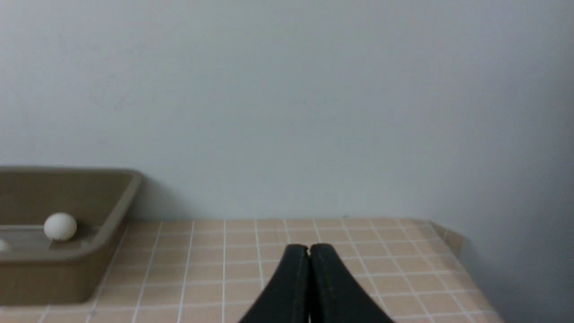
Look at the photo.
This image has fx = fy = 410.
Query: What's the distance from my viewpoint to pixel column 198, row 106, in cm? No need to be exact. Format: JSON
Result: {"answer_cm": 58}
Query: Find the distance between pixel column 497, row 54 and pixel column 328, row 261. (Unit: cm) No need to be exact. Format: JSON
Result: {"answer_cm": 61}
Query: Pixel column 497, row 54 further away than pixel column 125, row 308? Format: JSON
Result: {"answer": true}
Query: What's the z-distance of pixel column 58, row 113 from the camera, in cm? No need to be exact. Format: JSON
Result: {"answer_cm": 56}
